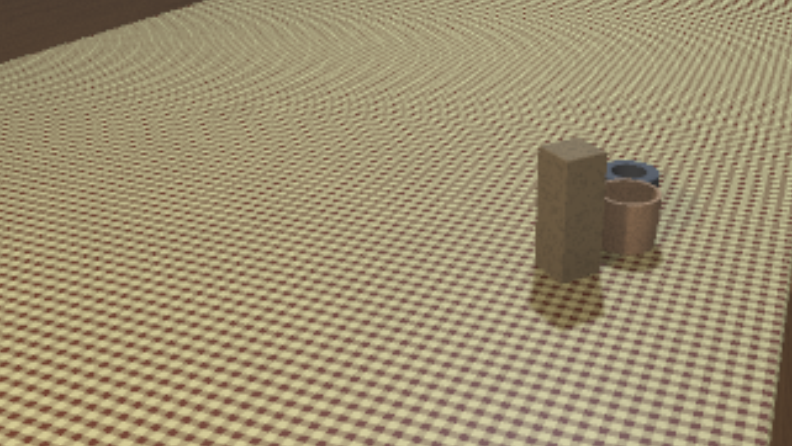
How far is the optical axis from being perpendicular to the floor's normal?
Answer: 26 deg
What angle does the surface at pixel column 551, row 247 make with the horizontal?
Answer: 90 deg
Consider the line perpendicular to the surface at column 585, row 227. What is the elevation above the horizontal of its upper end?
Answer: 0 deg
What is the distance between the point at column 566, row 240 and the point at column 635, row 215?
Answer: 2.8 inches
